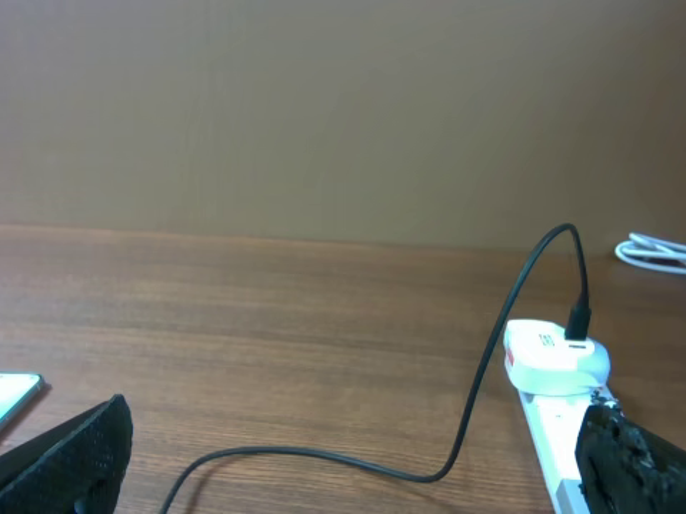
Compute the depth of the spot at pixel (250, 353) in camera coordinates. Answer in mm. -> 419 mm
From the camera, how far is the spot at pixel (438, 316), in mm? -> 478 mm
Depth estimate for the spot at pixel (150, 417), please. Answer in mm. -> 346 mm
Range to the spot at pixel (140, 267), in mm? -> 564 mm
